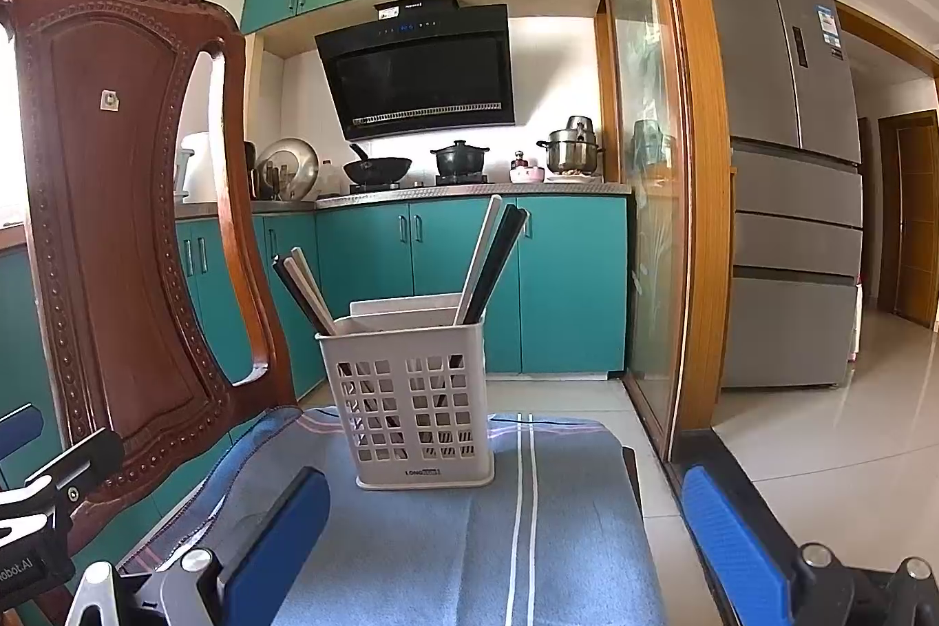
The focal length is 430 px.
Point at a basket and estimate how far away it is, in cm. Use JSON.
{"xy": [406, 374], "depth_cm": 34.4}
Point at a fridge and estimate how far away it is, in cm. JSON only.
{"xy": [785, 67], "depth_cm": 110.3}
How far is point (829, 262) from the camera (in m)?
1.309
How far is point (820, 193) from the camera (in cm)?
123.4
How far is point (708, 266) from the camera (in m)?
1.095
